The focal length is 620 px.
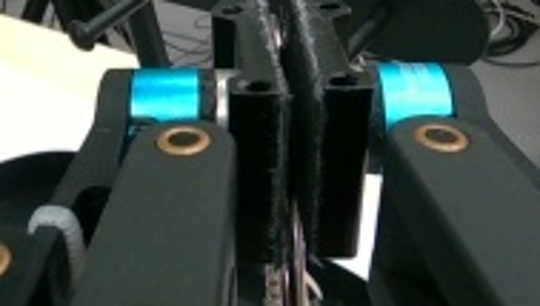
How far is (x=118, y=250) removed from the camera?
0.059 meters

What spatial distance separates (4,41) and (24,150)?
180 millimetres

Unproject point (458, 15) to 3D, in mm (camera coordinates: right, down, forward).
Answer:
(44, -32, 146)

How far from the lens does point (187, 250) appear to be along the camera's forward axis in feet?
0.194

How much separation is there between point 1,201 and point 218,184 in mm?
337

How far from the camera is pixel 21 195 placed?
0.369m

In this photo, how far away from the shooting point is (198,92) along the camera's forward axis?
9.2 cm

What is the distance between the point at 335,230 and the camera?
0.095 metres

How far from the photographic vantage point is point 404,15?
153 millimetres

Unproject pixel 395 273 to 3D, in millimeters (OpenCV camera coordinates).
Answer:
(16, 15, 83)

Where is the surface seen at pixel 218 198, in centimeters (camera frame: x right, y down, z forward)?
(-0.6, 0.5, 6.6)

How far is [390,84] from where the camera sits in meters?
0.092

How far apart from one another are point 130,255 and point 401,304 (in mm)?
38

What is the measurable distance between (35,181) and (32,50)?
20.0cm

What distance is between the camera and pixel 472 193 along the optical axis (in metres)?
0.067

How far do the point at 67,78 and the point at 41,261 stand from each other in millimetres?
445

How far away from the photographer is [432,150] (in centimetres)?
7.4

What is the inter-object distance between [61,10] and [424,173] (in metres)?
1.423
